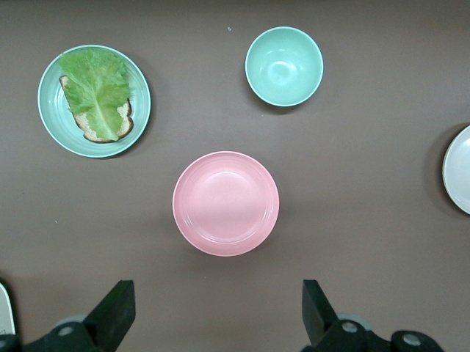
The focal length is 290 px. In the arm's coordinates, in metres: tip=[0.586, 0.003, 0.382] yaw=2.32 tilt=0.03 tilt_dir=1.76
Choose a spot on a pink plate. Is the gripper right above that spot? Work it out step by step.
Pink plate: at (225, 202)
Spot straight below the gripper: (227, 190)
Gap right in the picture ≈ -0.003 m
Gap up in the picture ≈ -0.023 m
Picture right, in the arm's axes = (cos(yaw), sin(yaw)) = (cos(2.32), sin(2.32)) = (-0.681, 0.732)
Picture up, in the arm's axes = (-sin(yaw), cos(yaw)) = (-0.732, -0.681)
Move = gap right × picture right + gap up × picture up = -0.003 × (-0.681, 0.732) + (-0.023) × (-0.732, -0.681) = (0.019, 0.013) m
Goal = tip + move = (0.586, 0.003) + (0.019, 0.013) = (0.605, 0.016) m
Distance to move = √(0.019² + 0.013²) = 0.023 m
Lined up (within 0.02 m)? 0.023 ≥ 0.02, so no
